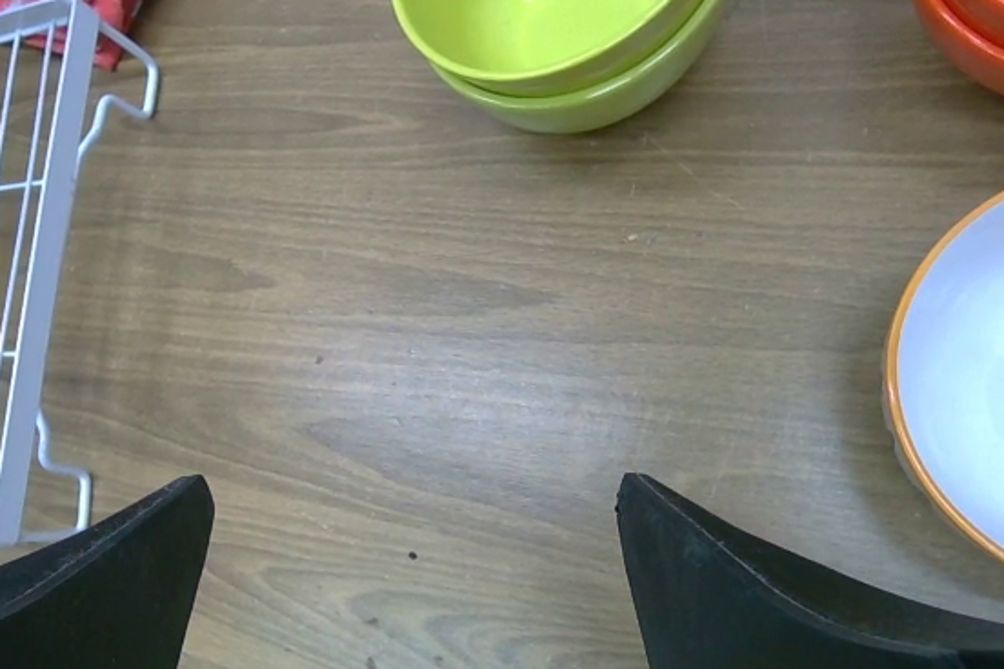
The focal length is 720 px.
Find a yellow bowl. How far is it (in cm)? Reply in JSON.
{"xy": [526, 28], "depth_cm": 26.3}
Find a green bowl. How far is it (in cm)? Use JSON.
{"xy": [606, 104], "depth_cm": 23.0}
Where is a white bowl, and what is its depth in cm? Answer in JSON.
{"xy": [950, 369], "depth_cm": 19.4}
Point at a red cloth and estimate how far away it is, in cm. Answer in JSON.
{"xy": [120, 0], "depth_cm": 36.8}
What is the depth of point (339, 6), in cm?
34.3
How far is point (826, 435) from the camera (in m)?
0.23
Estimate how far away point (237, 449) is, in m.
0.33
